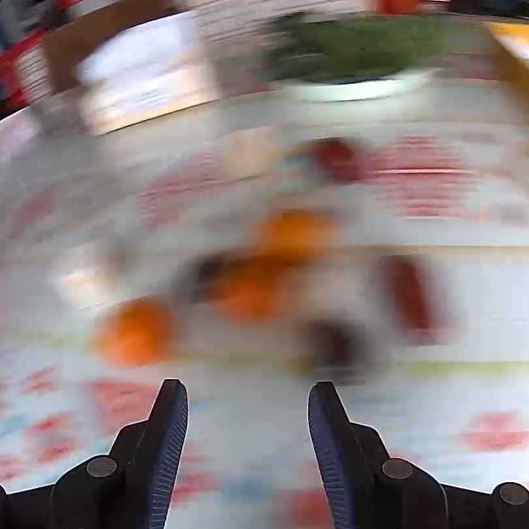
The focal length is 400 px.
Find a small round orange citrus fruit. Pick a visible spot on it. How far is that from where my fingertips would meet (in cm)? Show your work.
Where the fingertips would meet: pixel (247, 397), depth ≈ 12.9 cm
Small round orange citrus fruit: pixel (133, 336), depth ≈ 18.4 cm
Ahead = object depth − fingertip depth = 18.4 − 12.9 = 5.5 cm
Right of the fingertips ≈ -5.4 cm
Down from the fingertips ≈ -1.3 cm
Total distance = √(ahead² + right² + down²) = √(5.5² + (-5.4)² + (-1.3)²) = 7.8 cm
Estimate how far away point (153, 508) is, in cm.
6.8
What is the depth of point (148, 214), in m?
0.298
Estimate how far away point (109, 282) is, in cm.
24.2
